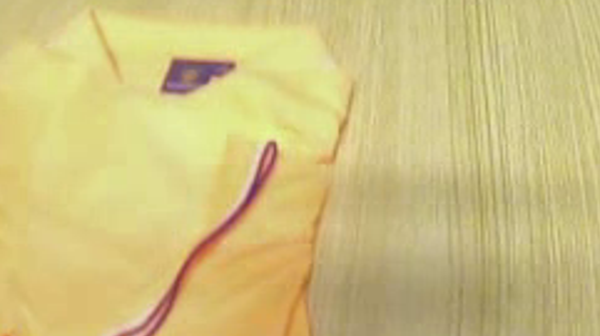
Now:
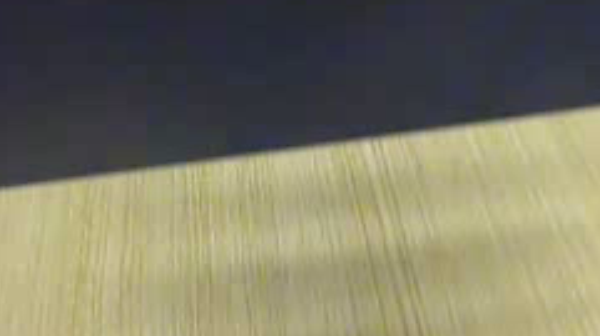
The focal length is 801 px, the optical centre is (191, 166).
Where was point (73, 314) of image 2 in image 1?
out of view
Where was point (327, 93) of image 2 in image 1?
out of view
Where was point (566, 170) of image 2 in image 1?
out of view
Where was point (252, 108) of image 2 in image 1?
out of view
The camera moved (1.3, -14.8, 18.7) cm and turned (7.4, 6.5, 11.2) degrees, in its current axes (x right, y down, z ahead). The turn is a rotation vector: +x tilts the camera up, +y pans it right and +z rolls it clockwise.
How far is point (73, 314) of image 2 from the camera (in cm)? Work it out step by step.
In image 1: out of view, so can't triangulate
Depth ≈ 35.7 cm
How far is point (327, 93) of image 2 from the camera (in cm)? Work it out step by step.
In image 1: out of view, so can't triangulate
Depth ≈ 37.1 cm
